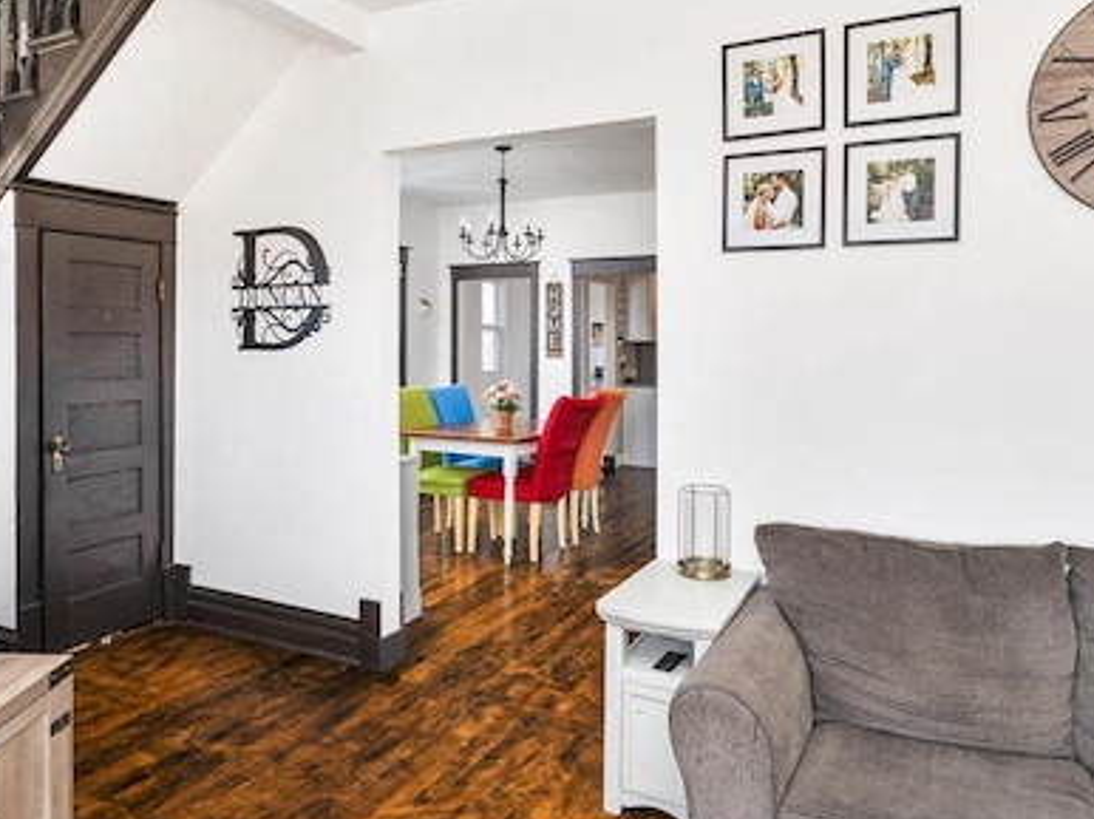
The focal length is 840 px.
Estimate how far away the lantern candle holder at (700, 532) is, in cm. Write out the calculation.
Edge pixels: (704, 483), (703, 581)
True span: about 32.2 cm
Apparent span = sqrt((704 - 703)^2 + (581 - 483)^2) = 98 px
Distance = focal length * true span / apparent span = 840 * 32.2 / 98 = 276.0 cm
